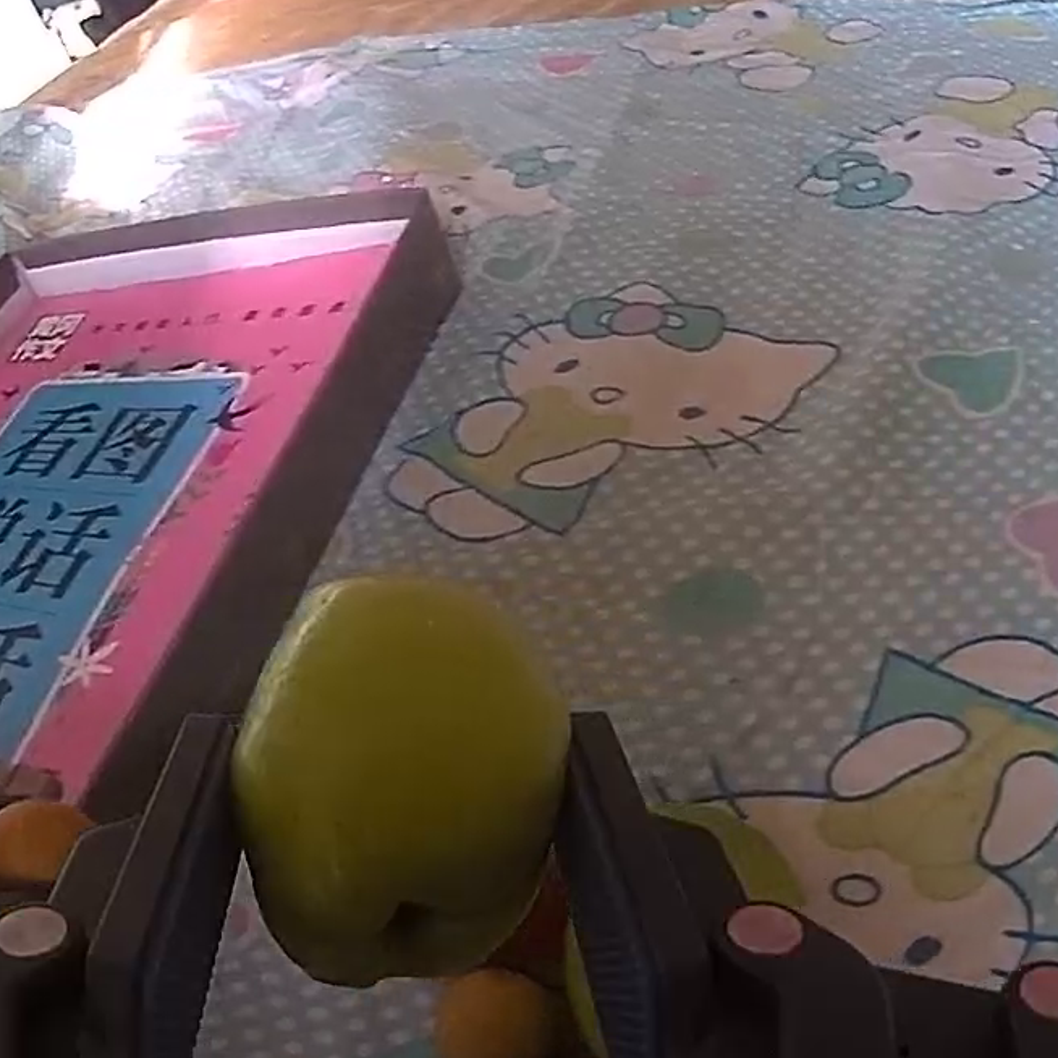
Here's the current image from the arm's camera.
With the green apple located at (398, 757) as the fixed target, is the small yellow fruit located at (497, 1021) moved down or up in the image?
up
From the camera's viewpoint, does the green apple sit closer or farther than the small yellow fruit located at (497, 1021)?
closer
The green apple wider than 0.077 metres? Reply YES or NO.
NO
